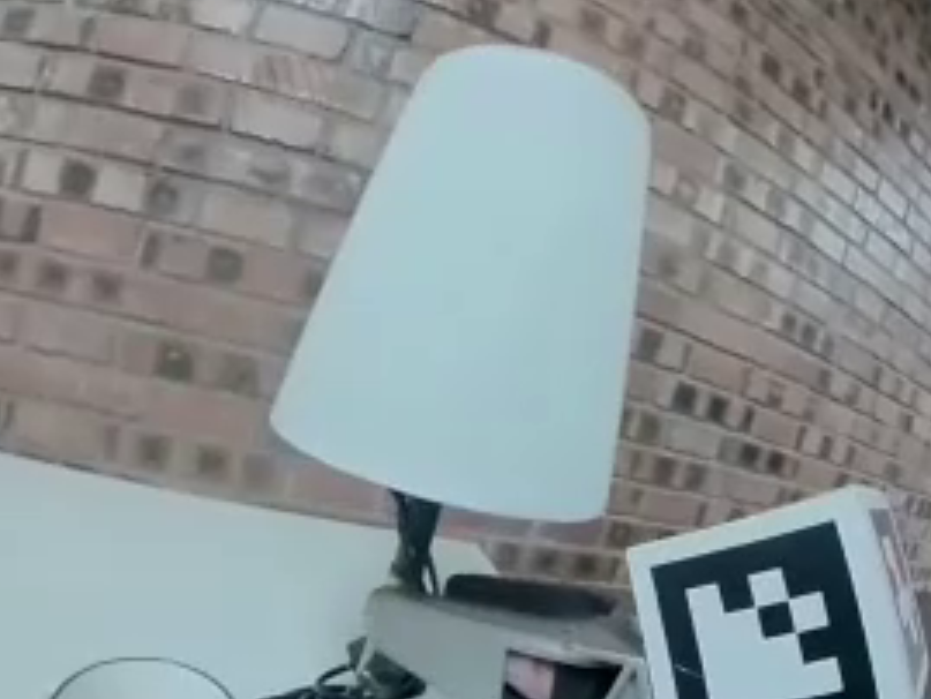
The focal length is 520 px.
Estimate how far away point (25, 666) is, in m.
0.270
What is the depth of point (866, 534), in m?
0.108
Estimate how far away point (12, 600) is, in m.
0.320
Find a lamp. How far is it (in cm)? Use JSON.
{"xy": [462, 351], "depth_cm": 17.1}
